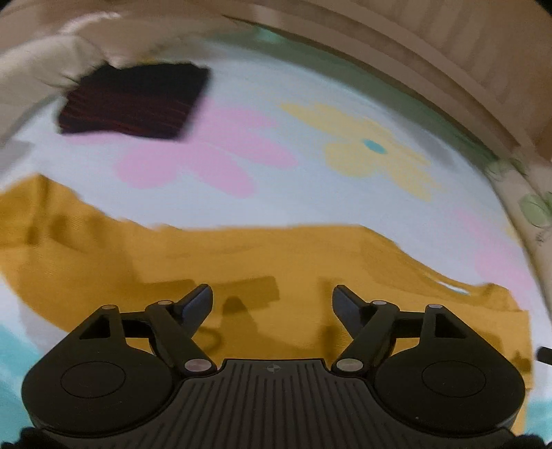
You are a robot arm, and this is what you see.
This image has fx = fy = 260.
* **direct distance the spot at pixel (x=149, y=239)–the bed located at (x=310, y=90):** 46.2 cm
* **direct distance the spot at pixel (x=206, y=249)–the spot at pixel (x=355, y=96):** 56.9 cm
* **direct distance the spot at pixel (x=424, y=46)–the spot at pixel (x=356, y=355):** 103.8 cm
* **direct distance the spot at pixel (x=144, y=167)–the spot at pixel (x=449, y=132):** 96.1 cm
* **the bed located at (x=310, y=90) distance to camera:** 48.7 cm
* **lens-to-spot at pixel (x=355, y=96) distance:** 56.4 cm
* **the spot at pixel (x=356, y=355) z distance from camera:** 6.6 cm
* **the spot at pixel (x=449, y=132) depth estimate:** 73.7 cm
